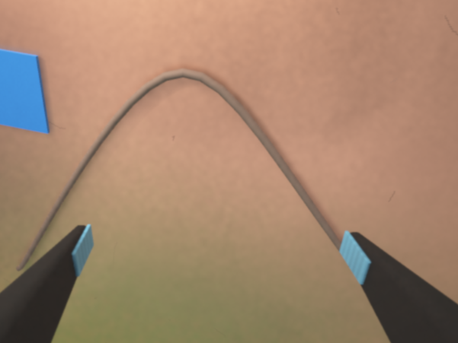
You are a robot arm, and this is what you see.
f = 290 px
Please report the left/right offset of the tile from the gripper.

The TCP must translate sideways to align with the tile, by 127 mm left.

Give me the fingertip distance to pixel (69, 187).

The distance separating pixel (69, 187) from the fingertips is 136 mm.

Is the gripper going to be short of the tile even after moving 50 mm in the direction it points?

yes

